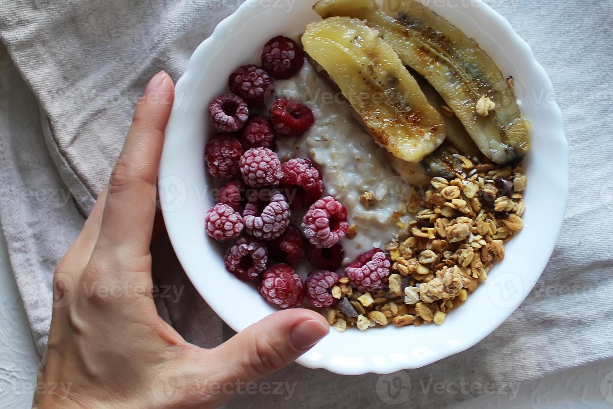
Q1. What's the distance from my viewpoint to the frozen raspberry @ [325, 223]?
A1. 31.8cm

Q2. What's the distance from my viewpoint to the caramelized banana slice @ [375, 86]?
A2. 32.8cm

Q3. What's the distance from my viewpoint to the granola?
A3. 32.5cm

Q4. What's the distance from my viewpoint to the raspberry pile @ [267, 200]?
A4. 32.8cm

